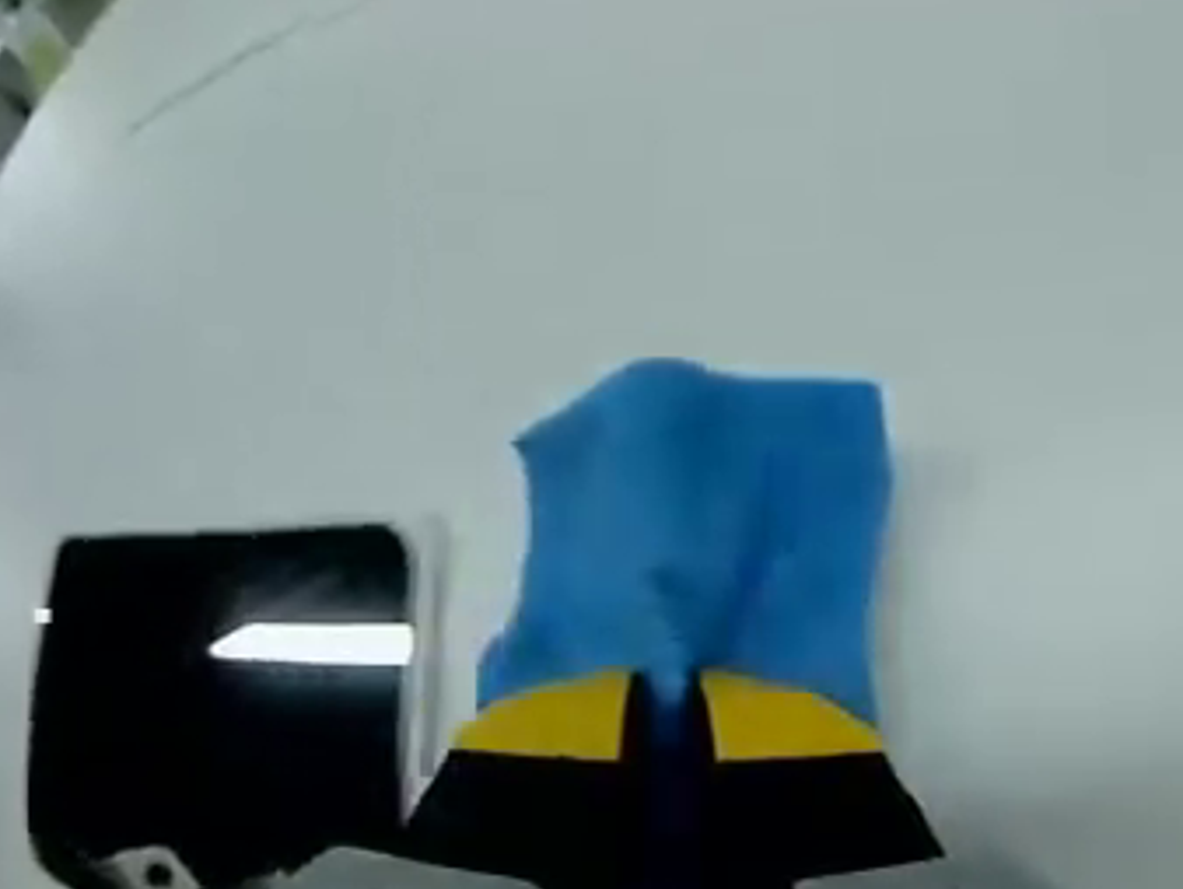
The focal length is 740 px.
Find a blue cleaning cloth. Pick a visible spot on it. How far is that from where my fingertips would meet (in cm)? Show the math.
Where the fingertips would meet: at (685, 643), depth ≈ 12.8 cm
Blue cleaning cloth: at (708, 505), depth ≈ 11.5 cm
Forward = object depth - fingertip depth = 11.5 - 12.8 = -1.3 cm
Right of the fingertips ≈ 0.2 cm
Down from the fingertips ≈ -2.9 cm
Straight-line distance = √(forward² + right² + down²) = √((-1.3)² + 0.2² + (-2.9)²) = 3.2 cm
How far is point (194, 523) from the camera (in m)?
0.235
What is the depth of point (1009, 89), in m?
0.198
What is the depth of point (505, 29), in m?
0.314
